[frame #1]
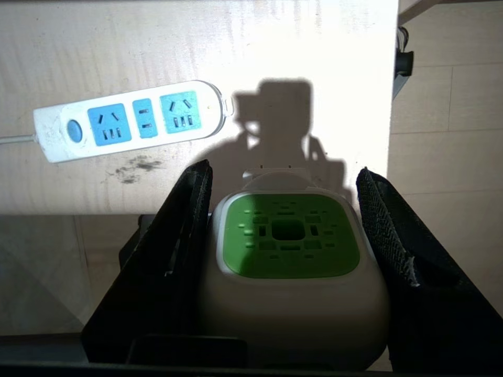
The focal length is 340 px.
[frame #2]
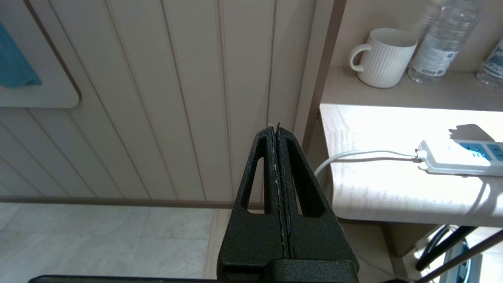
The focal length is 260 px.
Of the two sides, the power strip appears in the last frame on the right.
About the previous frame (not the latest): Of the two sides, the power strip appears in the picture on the left.
